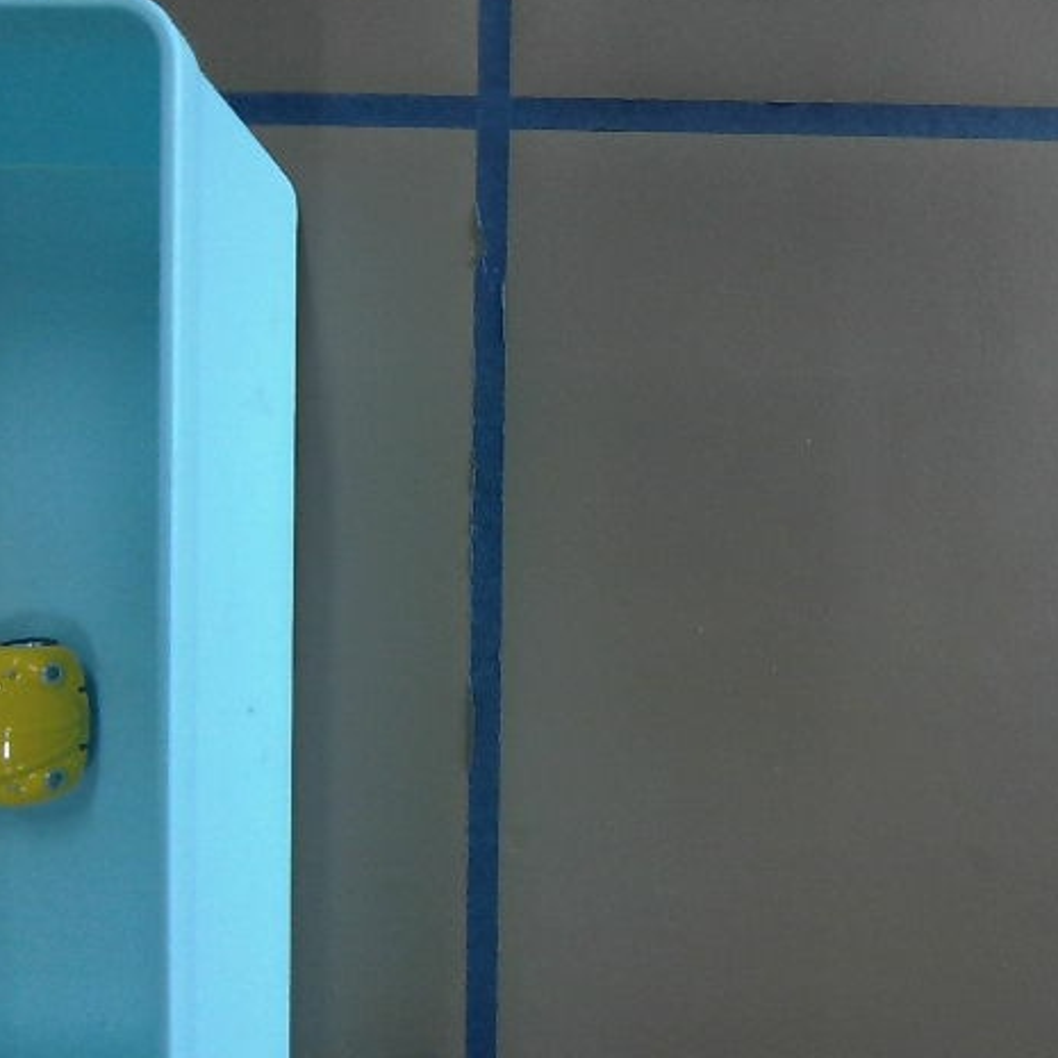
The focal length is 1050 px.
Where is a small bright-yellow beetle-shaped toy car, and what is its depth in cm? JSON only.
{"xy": [14, 699], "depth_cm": 31.2}
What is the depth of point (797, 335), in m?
0.335
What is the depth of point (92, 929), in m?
0.336
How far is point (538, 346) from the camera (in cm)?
33.4
